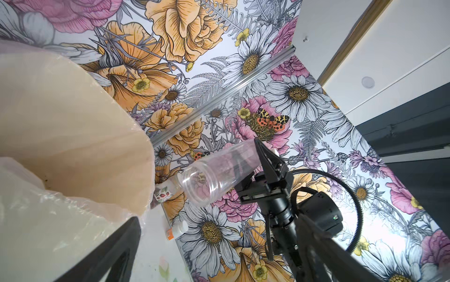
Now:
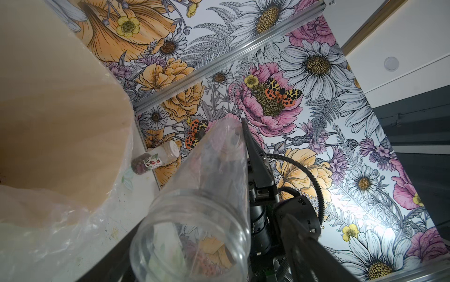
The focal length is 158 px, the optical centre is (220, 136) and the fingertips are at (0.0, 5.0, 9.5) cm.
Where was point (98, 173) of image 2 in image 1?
[137, 195]
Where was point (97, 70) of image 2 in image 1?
[128, 122]
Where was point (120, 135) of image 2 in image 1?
[147, 168]
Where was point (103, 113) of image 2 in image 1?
[131, 153]
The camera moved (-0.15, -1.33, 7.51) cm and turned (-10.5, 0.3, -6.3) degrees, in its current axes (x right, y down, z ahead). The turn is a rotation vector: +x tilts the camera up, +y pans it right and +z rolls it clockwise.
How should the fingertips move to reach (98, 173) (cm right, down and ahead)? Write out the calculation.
Match in image 1: (137, 195)
Lens distortion: small
With the camera's turn undone = (137, 195) rotated by (10.5, -0.3, 6.3) degrees = (135, 155)
Parallax in x = 135 - 98 = 37 px
Pixels from centre = 135 - 220 = -85 px
Depth = (focal length × move right - pixels from centre × move ahead) / parallax = (158 × (-0.15) - (-85) × 7.51) / 37 = (-23.7 - (-638.35)) / 37 = 614.65 / 37 = 16.6 cm
Right of the camera ≈ -12.8 cm
Down from the camera ≈ 3.6 cm
Offset = (right, down, depth) - fingertips = (-12.8, 3.6, 16.6) - (0.0, 5.0, 9.5) = (-12.8, -1.4, 7.1) cm
Between the fingers? no
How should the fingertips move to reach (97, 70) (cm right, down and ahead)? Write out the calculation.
Match in image 1: (128, 122)
Lens distortion: small
With the camera's turn undone = (128, 122) rotated by (10.5, -0.3, 6.3) degrees = (127, 81)
Parallax in x = 127 - 97 = 30 px
Pixels from centre = 127 - 220 = -93 px
Depth = (focal length × move right - pixels from centre × move ahead) / parallax = (158 × (-0.15) - (-93) × 7.51) / 30 = (-23.7 - (-698.43)) / 30 = 674.73 / 30 = 22.5 cm
Right of the camera ≈ -17.5 cm
Down from the camera ≈ -8.8 cm
Offset = (right, down, depth) - fingertips = (-17.5, -8.8, 22.5) - (0.0, 5.0, 9.5) = (-17.5, -13.8, 13.0) cm
Between the fingers? no
